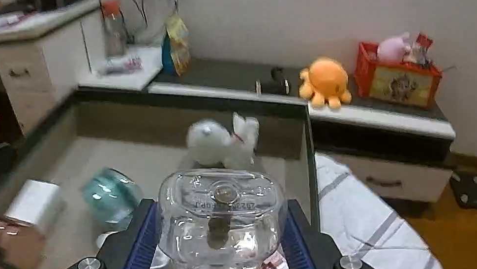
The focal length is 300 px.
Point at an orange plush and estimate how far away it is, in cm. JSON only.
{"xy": [324, 82], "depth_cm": 96.6}
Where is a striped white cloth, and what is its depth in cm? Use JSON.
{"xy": [365, 207], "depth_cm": 25.4}
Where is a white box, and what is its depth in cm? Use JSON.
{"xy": [34, 202], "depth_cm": 23.5}
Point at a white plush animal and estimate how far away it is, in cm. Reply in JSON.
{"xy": [223, 141], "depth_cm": 28.0}
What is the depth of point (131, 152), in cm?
32.5
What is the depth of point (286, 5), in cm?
112.7
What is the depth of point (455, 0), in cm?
88.6
